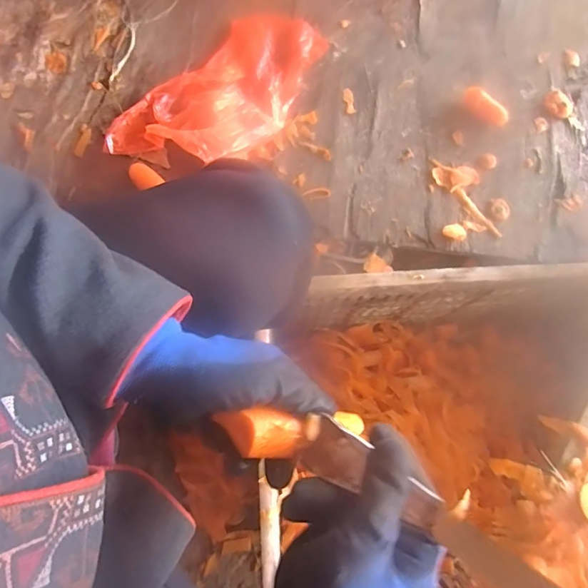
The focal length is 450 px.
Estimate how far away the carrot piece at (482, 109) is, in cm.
54.1
